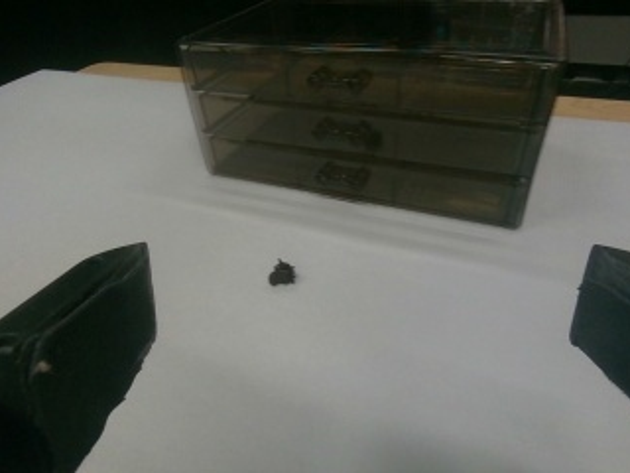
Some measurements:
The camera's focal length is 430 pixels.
range to the point at (262, 34) = 35.6 cm
the point at (178, 109) distance from viewpoint = 45.6 cm
viewer distance to the point at (625, 30) = 139.0 cm
nearest pick (the point at (249, 67), the point at (400, 60)) = the point at (400, 60)
lens-to-point at (327, 217) distance = 29.2 cm
depth at the point at (95, 377) = 6.8 cm
